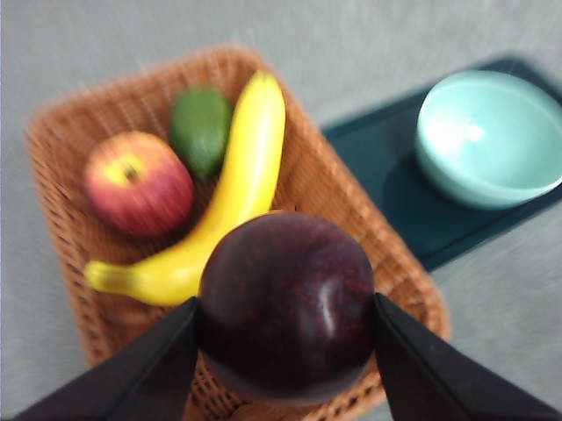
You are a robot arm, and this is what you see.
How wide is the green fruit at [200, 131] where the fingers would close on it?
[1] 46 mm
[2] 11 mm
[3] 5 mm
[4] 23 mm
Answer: 1
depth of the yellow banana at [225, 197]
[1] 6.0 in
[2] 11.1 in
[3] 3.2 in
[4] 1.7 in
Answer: 2
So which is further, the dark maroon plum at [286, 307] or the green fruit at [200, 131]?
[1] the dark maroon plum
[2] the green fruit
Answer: 2
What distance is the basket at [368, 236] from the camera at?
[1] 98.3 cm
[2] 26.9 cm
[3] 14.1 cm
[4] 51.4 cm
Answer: 2
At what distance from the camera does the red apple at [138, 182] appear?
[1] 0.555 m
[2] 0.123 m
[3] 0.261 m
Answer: 3
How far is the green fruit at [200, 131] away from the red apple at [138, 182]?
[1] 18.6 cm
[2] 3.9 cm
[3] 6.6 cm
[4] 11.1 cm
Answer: 3
